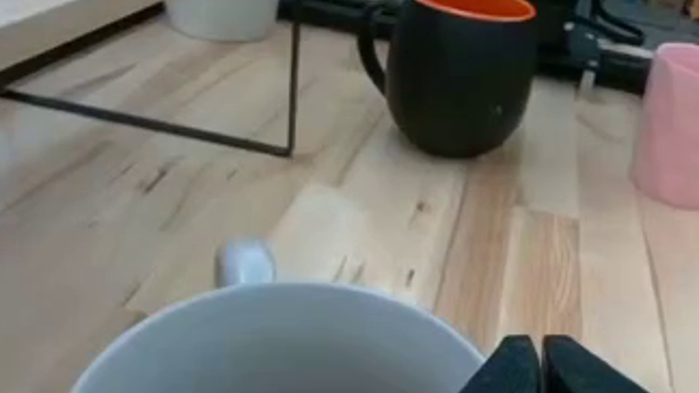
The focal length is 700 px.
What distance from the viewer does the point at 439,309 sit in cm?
37.9

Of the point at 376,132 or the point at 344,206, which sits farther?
the point at 376,132

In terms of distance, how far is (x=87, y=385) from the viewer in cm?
17.1

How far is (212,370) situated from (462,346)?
0.243ft

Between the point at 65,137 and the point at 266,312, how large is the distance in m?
0.343

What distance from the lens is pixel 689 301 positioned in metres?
0.411

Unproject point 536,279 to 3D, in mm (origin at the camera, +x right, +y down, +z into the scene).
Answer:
(114, 51, 414)

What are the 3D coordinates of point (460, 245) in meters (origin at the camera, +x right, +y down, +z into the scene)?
(0.072, 0.031, 0.441)

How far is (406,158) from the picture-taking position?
542 mm

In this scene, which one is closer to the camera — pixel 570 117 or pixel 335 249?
pixel 335 249

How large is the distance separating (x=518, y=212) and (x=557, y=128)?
182mm

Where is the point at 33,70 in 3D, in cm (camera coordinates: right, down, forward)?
(-24.3, -9.7, 60.6)

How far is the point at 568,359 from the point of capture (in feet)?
0.292

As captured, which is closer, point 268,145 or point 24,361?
point 24,361

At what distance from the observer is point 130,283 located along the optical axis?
0.374m

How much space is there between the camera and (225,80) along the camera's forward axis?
25.23 inches

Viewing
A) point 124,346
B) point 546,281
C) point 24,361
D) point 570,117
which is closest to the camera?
point 124,346

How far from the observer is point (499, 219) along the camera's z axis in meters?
0.475

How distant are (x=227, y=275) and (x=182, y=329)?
0.037 metres

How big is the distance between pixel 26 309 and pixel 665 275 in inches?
14.41

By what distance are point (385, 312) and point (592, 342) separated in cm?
19.7

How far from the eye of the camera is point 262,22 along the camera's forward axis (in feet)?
2.366

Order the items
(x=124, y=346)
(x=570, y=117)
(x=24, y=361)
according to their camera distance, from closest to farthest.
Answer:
(x=124, y=346), (x=24, y=361), (x=570, y=117)
